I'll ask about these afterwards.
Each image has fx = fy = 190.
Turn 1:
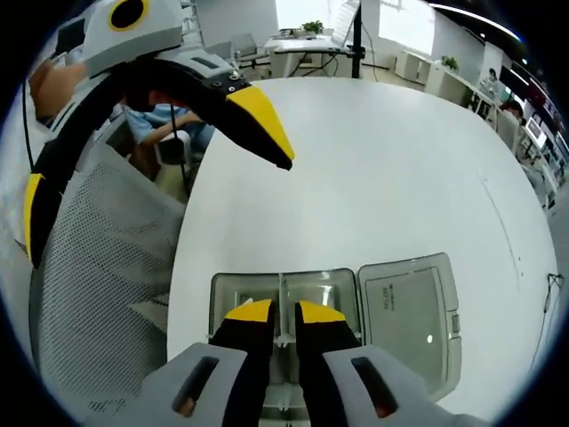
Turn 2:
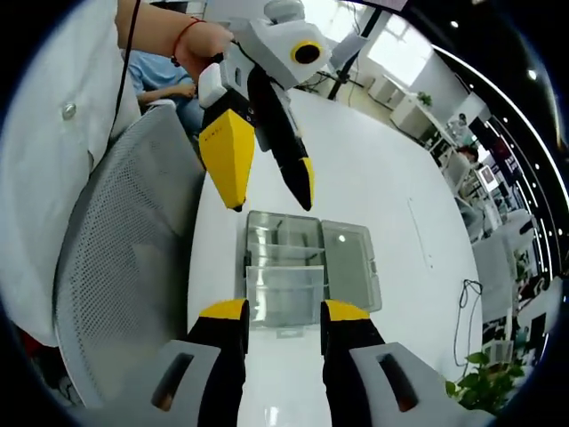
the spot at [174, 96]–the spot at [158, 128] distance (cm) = 79.2
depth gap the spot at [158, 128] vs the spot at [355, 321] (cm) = 12.0
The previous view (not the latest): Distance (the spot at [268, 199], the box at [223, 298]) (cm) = 13.5
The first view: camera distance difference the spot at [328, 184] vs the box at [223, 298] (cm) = 9.8
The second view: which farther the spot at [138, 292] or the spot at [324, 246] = spot at [324, 246]
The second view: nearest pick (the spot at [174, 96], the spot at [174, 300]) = spot at [174, 300]
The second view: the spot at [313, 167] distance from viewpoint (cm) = 42.8
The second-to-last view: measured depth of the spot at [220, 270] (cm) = 19.4
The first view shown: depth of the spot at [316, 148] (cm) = 28.7
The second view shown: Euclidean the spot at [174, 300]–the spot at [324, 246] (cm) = 24.5
